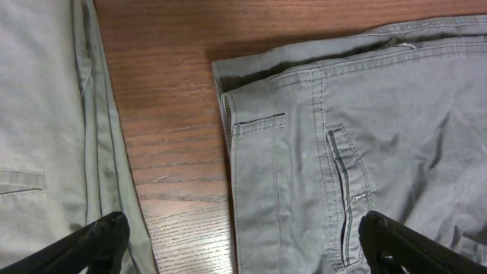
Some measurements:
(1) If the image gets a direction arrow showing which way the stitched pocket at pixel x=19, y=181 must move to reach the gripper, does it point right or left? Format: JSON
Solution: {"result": "right"}
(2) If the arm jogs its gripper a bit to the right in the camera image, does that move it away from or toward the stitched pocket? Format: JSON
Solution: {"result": "away from"}
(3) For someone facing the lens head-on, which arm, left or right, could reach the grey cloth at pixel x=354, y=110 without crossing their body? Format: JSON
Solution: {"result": "left"}
